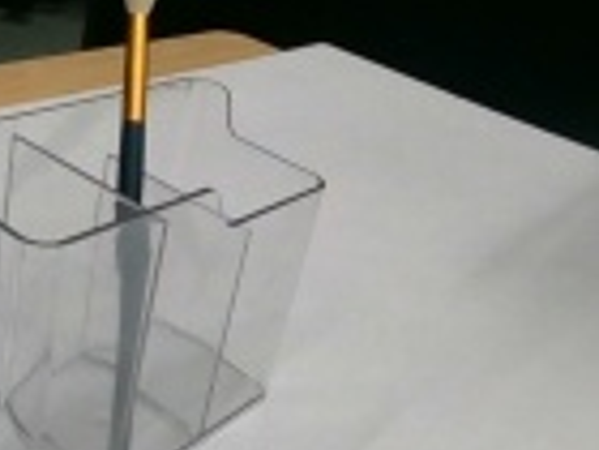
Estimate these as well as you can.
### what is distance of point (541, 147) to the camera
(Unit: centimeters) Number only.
68.0

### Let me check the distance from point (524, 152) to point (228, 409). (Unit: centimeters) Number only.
40.7

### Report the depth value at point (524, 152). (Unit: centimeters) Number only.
66.5

